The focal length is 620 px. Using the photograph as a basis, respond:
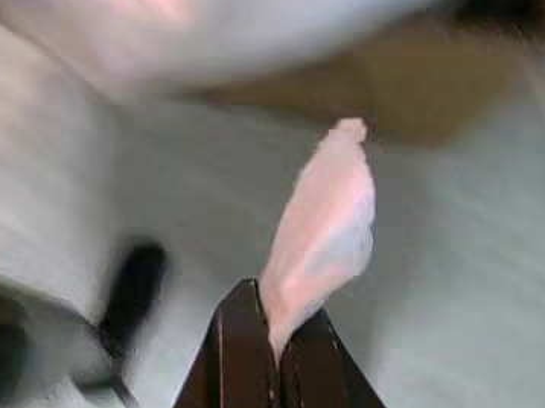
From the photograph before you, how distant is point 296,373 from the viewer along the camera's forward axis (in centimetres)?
7.9

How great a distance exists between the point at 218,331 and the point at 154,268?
584mm

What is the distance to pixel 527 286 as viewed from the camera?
23.21 inches

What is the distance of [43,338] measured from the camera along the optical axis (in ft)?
1.24

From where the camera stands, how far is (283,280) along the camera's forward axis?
8.8 cm

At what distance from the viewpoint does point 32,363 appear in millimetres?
362

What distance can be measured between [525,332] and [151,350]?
36.9 cm

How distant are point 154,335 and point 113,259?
9.5 centimetres

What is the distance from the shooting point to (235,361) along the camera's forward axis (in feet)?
0.26

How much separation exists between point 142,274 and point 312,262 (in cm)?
59.4

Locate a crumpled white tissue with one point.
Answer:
[326,218]

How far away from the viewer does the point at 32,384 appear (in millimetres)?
367

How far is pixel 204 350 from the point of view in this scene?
8.3 centimetres

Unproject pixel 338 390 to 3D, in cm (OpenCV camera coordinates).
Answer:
(0.8, 2.3, 7.7)

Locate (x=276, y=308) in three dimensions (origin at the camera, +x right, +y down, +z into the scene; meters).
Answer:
(0.000, 0.015, 0.086)

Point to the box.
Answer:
(437, 67)
